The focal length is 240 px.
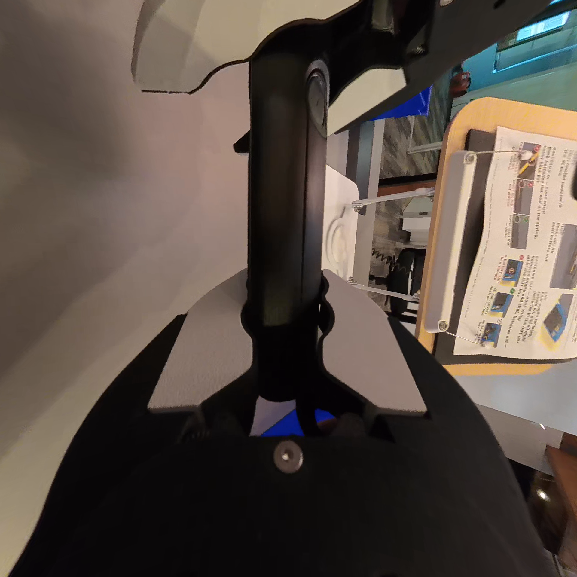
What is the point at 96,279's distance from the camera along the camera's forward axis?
0.16m

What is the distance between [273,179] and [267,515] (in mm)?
88

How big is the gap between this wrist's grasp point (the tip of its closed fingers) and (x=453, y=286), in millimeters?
237

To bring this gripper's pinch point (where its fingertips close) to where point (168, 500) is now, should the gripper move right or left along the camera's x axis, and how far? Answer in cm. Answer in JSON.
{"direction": "left", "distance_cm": 2.1}

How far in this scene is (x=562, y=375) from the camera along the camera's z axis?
3207 mm

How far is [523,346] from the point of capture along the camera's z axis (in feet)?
1.08

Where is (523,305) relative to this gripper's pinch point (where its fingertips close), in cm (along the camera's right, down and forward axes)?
(30.7, 3.1, 17.3)

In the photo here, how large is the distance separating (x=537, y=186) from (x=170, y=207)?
0.42 m

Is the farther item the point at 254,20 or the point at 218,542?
the point at 254,20

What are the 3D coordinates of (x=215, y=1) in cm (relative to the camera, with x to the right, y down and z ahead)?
(-1.9, -7.7, 6.5)

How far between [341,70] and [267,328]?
114 mm

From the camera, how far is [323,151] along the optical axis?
0.296ft

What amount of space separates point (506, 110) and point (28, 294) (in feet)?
1.55

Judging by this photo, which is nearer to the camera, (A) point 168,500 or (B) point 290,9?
(A) point 168,500

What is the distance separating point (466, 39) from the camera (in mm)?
94

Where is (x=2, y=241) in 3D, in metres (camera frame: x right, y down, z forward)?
(-0.146, -0.024, 0.123)

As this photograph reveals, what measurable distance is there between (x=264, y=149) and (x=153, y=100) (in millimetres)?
149

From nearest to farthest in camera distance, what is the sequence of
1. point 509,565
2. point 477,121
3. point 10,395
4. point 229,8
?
point 509,565 → point 229,8 → point 10,395 → point 477,121

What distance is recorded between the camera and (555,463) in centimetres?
477.0

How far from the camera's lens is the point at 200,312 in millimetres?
94

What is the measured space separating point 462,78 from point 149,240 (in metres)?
7.31

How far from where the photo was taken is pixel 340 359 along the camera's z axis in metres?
0.08

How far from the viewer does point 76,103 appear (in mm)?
139

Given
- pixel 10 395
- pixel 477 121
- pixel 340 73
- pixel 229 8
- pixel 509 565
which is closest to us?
pixel 509 565

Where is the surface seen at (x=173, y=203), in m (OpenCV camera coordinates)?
(-0.091, -0.067, 0.191)

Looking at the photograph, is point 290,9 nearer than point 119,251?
Yes

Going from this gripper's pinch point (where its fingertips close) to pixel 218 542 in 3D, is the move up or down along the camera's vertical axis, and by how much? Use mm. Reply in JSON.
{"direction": "down", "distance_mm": 50}
